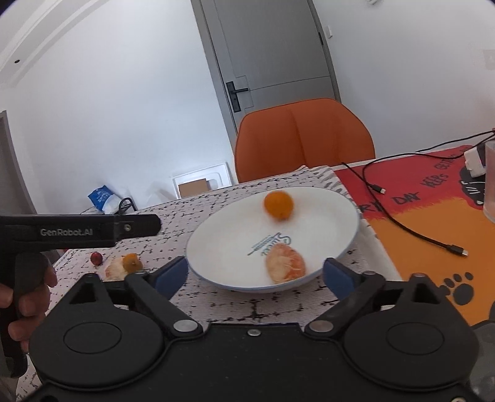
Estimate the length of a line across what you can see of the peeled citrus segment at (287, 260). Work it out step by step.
True span ≈ 3.7 cm
Edges: (266, 267), (301, 256)
Span in the image = √((301 - 266)² + (267 - 256)²) = 37 px
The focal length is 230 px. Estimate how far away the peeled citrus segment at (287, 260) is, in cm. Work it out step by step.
Depth = focal length · true span / span in the image = 230 · 3.7 / 37 = 23.0 cm
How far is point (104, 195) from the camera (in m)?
1.745
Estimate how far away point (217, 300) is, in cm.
22.5
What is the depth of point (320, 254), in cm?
24.0
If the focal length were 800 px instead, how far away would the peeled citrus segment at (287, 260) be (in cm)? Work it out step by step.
Depth = focal length · true span / span in the image = 800 · 3.7 / 37 = 80.0 cm
